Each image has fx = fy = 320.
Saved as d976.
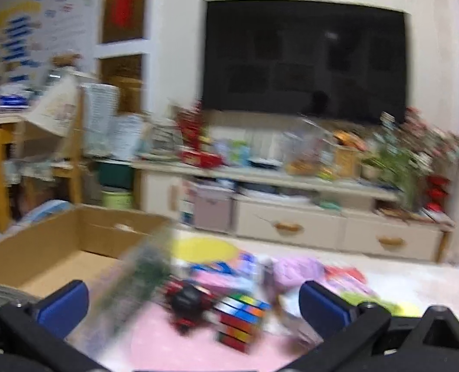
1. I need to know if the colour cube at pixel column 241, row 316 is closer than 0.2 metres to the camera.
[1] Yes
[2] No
[2]
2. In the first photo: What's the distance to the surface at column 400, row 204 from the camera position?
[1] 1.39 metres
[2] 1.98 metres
[1]
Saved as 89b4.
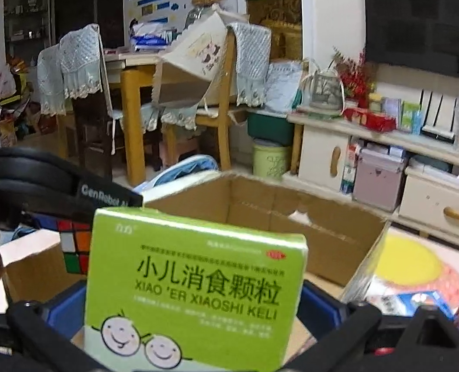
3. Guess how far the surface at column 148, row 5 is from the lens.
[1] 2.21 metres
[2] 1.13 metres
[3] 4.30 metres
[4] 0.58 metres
[1]
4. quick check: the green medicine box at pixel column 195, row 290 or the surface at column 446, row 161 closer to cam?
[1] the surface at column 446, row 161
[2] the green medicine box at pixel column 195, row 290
[2]
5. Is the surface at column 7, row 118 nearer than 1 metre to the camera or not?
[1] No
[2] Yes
[1]
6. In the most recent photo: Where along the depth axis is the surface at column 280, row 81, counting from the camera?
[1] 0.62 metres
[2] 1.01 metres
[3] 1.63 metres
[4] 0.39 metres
[3]
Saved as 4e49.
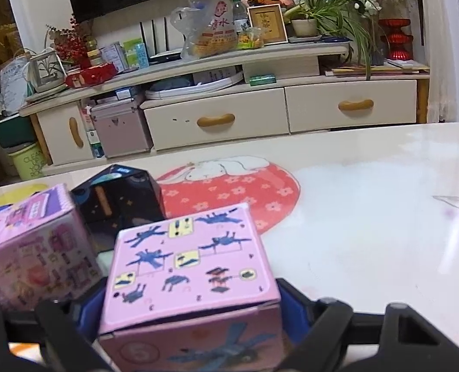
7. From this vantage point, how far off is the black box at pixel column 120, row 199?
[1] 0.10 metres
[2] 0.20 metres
[2]
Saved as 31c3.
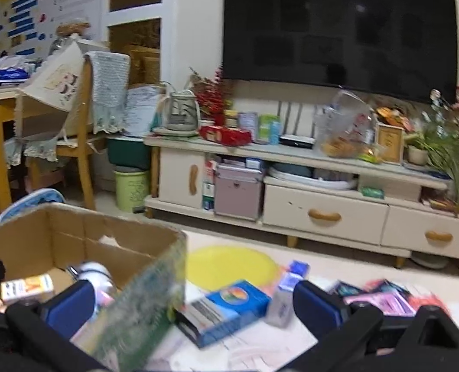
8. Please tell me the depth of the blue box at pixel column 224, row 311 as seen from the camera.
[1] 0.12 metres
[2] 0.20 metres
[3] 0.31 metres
[3]
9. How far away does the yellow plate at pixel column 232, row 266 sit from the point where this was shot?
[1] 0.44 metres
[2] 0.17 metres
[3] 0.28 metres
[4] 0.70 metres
[1]
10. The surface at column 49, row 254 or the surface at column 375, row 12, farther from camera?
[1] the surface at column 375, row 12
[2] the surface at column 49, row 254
[1]
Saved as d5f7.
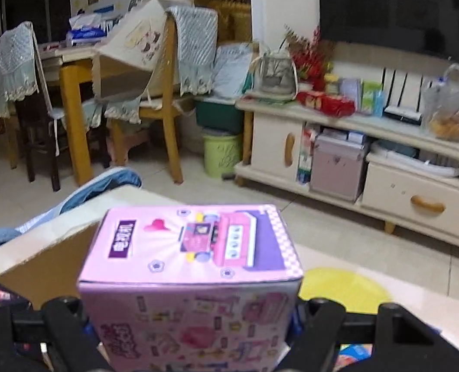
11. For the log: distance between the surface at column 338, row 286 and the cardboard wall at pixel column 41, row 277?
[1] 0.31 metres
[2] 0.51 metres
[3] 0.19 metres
[1]
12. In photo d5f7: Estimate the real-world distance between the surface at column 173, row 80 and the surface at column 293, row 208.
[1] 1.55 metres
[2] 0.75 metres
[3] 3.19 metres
[2]
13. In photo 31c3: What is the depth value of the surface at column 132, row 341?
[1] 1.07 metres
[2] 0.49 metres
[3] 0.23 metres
[3]
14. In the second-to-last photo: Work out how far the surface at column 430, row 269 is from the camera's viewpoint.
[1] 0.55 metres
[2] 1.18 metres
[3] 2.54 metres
[2]
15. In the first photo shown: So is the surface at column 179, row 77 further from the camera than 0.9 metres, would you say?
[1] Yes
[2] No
[1]
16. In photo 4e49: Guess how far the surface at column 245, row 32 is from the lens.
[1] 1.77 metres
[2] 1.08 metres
[2]
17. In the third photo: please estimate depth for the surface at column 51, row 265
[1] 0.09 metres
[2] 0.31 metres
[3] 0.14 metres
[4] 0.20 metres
[3]
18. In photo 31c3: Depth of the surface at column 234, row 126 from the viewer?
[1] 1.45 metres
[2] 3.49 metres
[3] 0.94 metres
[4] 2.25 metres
[1]
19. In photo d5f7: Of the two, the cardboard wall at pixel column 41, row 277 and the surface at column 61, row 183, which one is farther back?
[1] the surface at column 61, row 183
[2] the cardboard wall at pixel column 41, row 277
[1]
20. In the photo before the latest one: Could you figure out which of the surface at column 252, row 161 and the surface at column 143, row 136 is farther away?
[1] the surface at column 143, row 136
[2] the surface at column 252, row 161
[1]
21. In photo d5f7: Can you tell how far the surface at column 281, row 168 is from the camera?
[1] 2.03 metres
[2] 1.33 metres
[2]
